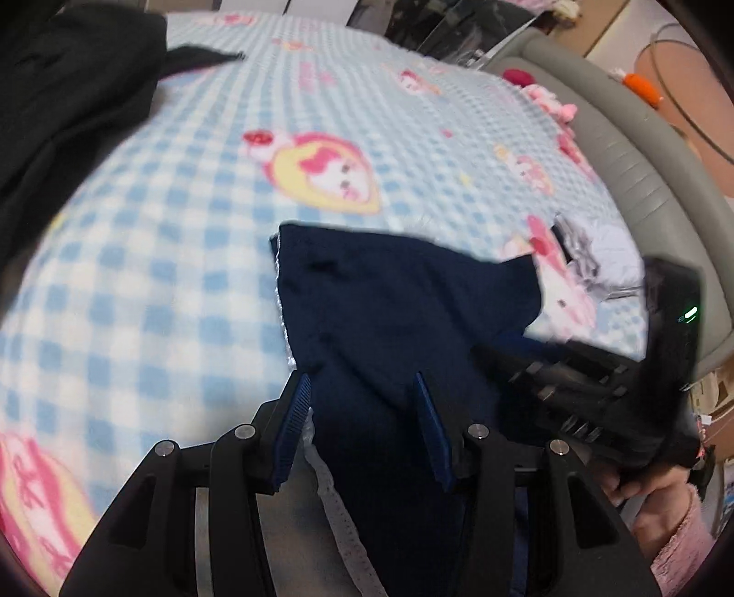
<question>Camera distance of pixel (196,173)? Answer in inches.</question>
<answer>6.1</answer>
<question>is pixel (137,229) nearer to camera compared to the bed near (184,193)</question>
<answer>Yes</answer>
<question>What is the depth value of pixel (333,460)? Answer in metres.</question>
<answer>0.106</answer>
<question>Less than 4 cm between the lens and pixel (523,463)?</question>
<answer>No</answer>
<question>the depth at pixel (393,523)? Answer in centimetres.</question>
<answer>9.6</answer>
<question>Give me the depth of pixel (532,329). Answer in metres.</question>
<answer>0.218</answer>
